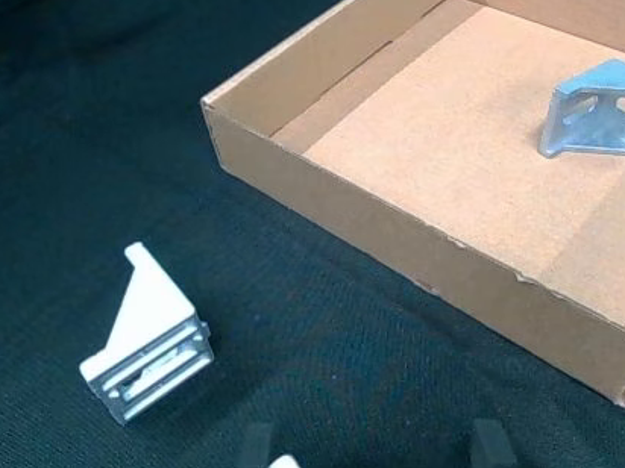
distance camera pixel column 373, row 411 -> 20.4 centimeters.
What's the distance to pixel column 123, row 49 from the camera position? -> 36.2 centimeters.
Depth of the box @ column 437, row 258 from the viewer? -> 21.2 centimeters.
Is the camera closer to pixel column 58, row 112 than to pixel column 581, row 82? (Y/N) -> N.
Relative to the camera, is pixel column 354, row 237 nearer than pixel column 185, row 140? (Y/N) -> Y.
How far apart, point to point, are pixel column 373, row 411 and pixel column 185, row 140? -> 16.9 centimeters.
Taking 16 centimeters as the threshold, is pixel column 238, row 255 beyond it from the camera? (Y/N) -> Y.
Not the pixel distance, the real one: how far is pixel column 354, row 237 from the box @ column 437, row 258? -> 4.2 centimeters.
